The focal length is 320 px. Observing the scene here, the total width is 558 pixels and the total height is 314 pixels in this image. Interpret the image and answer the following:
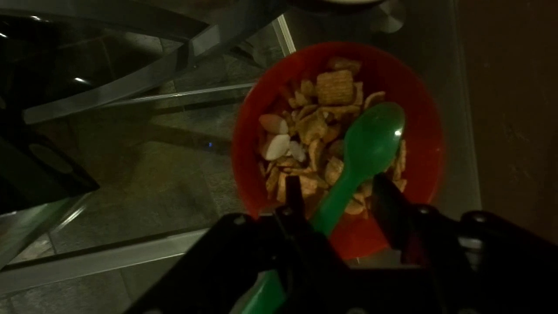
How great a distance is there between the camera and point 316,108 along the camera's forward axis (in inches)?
7.28

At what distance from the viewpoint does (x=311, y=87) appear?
0.182 meters

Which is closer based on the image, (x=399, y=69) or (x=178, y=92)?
(x=399, y=69)

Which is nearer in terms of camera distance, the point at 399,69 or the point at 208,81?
the point at 399,69

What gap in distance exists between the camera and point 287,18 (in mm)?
902

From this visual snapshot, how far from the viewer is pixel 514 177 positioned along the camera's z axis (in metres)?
0.281

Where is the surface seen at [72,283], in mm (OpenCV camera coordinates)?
(-609, 363, 935)

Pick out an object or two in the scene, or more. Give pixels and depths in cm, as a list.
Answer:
- green spoon [375,135]: 17.8 cm
- red bowl [421,143]: 18.7 cm

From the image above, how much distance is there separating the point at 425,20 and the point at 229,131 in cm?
79.0

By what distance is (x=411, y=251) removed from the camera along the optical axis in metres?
0.115

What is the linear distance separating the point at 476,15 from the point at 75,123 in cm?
98.3

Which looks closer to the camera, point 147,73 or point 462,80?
point 462,80

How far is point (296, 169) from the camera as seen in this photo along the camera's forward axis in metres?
0.189

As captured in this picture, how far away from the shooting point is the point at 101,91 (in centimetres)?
74.4

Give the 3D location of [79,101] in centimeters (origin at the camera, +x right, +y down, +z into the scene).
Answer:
(-49.7, -14.3, 78.8)

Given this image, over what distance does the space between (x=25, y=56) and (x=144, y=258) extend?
970 mm

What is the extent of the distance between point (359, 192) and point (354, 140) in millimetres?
35

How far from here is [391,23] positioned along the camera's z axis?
23.0 centimetres
